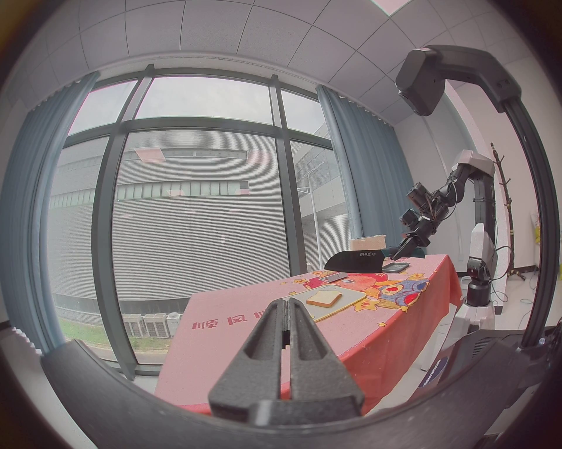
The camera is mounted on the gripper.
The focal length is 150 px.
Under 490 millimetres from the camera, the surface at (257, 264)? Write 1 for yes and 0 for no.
0
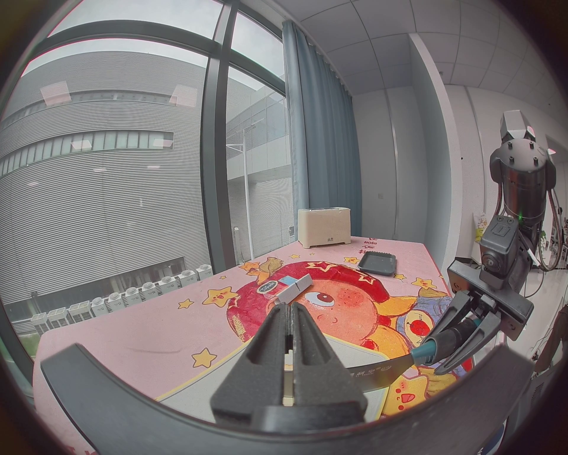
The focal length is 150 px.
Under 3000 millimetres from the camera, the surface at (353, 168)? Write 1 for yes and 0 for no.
1
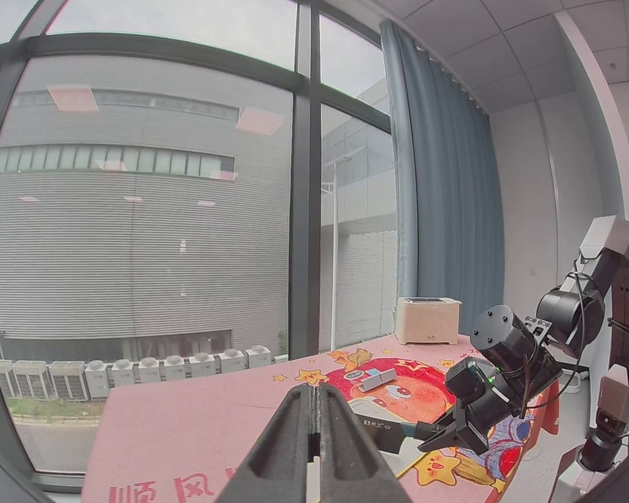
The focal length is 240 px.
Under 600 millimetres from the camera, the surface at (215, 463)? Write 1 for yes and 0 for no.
1
